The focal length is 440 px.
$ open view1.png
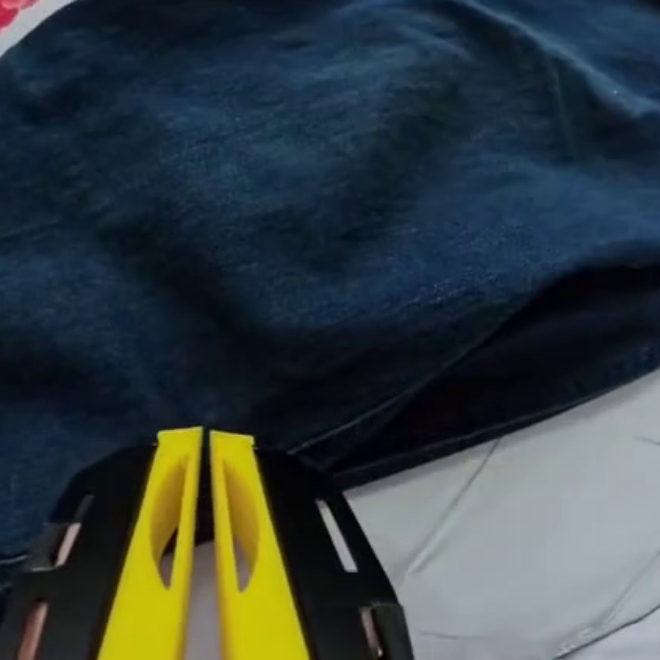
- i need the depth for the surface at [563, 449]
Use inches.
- 8.1 in
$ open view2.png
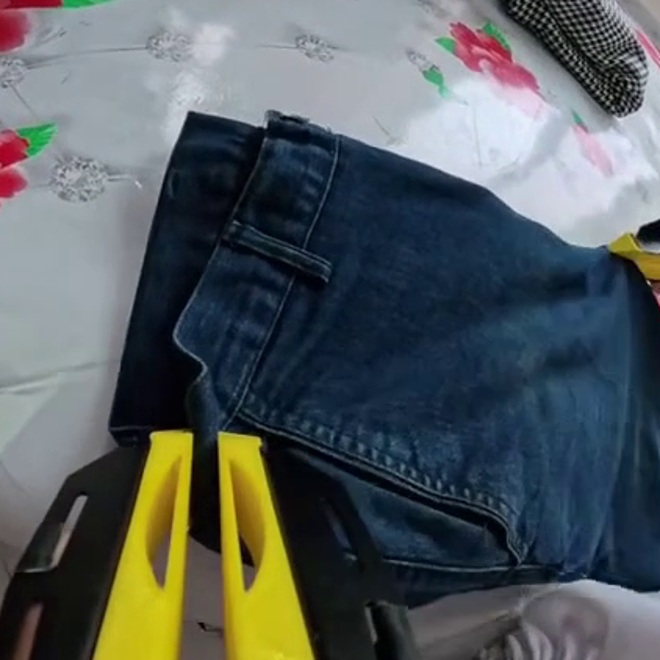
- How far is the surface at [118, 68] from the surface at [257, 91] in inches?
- 4.4 in
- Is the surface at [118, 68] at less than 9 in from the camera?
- no
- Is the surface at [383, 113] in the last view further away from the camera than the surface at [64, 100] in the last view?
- yes
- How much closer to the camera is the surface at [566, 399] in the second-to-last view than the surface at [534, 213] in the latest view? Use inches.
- 10.0 in
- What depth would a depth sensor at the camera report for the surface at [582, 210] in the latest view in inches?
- 20.6 in
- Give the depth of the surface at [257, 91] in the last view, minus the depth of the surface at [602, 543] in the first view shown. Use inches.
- 5.9 in
